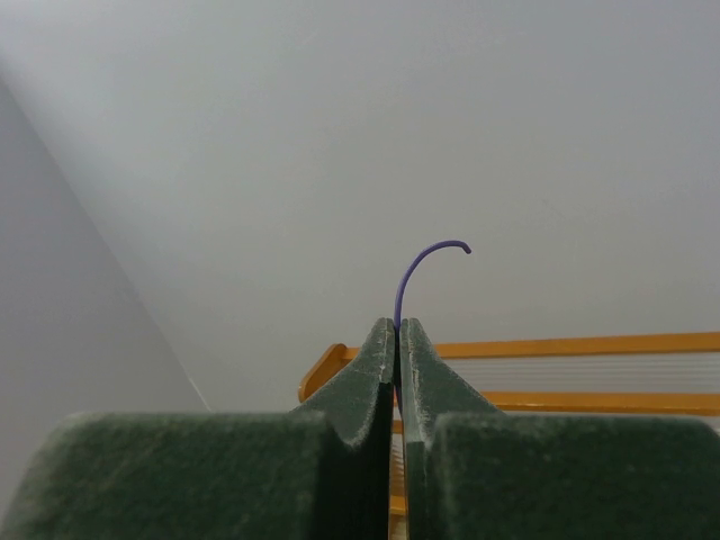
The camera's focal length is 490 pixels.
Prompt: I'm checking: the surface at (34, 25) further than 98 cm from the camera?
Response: nope

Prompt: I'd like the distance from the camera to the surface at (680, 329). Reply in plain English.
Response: 53.6 cm from the camera.

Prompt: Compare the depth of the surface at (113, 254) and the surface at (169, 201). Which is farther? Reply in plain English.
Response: The more distant is the surface at (113, 254).

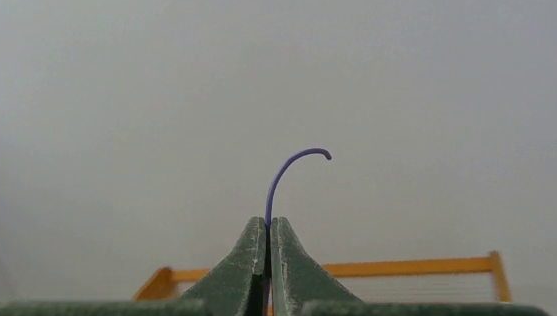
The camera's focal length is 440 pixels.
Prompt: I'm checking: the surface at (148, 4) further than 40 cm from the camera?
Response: yep

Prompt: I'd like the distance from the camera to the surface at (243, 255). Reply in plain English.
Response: 10.5 cm from the camera.

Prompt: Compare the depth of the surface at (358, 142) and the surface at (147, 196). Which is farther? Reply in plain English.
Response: The more distant is the surface at (147, 196).

